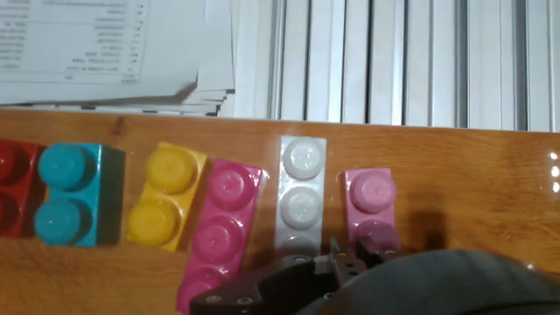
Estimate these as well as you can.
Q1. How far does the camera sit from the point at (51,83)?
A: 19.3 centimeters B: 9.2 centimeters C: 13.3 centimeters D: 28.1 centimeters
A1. D: 28.1 centimeters

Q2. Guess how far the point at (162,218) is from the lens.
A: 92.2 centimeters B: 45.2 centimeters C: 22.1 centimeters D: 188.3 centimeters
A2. C: 22.1 centimeters

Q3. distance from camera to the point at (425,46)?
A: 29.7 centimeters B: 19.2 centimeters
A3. A: 29.7 centimeters

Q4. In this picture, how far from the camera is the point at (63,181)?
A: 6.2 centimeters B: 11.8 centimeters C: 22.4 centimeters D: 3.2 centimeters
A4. C: 22.4 centimeters

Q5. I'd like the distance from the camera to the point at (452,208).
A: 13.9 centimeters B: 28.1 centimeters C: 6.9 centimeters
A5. B: 28.1 centimeters

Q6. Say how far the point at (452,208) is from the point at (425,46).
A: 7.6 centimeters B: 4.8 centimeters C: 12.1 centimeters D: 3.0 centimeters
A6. C: 12.1 centimeters

